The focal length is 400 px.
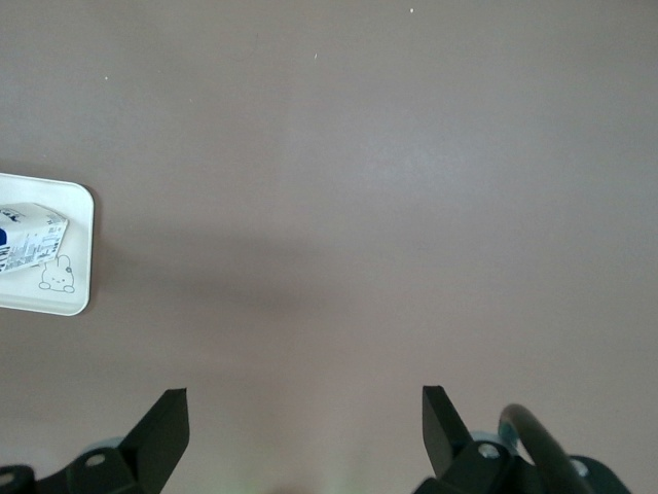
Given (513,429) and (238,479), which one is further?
(238,479)

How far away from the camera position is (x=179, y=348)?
66.7 centimetres

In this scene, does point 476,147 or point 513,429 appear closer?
point 513,429

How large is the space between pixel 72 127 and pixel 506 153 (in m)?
0.679

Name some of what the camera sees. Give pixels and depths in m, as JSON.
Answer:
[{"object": "milk", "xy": [31, 237], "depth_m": 0.564}]

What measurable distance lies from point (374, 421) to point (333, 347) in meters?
0.151

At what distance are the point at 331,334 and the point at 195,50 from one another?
49.3cm

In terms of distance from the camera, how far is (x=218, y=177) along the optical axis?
0.627m

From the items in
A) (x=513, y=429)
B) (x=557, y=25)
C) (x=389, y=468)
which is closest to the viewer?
(x=513, y=429)

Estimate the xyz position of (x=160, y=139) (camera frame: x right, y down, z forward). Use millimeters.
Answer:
(-267, -171, 620)

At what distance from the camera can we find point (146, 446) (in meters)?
0.115

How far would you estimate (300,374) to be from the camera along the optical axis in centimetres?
67.0

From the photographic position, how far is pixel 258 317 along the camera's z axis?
657mm

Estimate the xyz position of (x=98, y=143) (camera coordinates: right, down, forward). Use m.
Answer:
(-0.368, -0.166, 0.622)

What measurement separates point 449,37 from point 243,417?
696 mm

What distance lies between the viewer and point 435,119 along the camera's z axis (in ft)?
1.997

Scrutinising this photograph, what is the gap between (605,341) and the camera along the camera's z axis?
2.140ft

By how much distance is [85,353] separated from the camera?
671 mm
